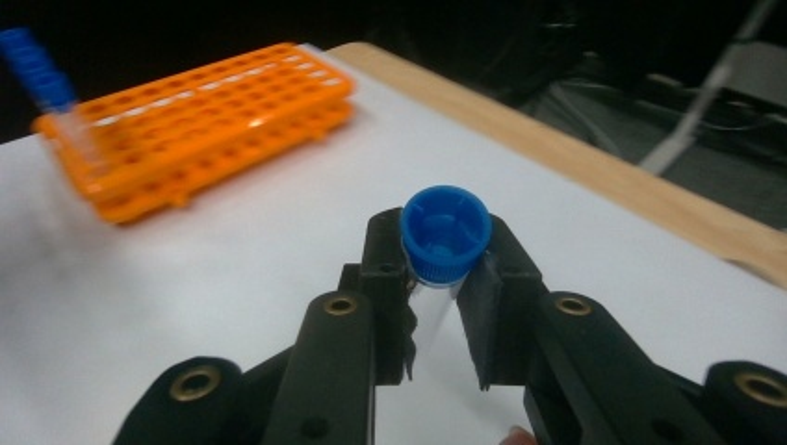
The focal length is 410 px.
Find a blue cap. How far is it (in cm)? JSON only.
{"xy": [446, 221], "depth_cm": 8.5}
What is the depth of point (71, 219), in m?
0.314
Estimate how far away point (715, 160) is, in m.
1.435
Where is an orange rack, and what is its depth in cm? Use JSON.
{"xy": [180, 130], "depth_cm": 31.8}
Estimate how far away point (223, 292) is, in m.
0.272
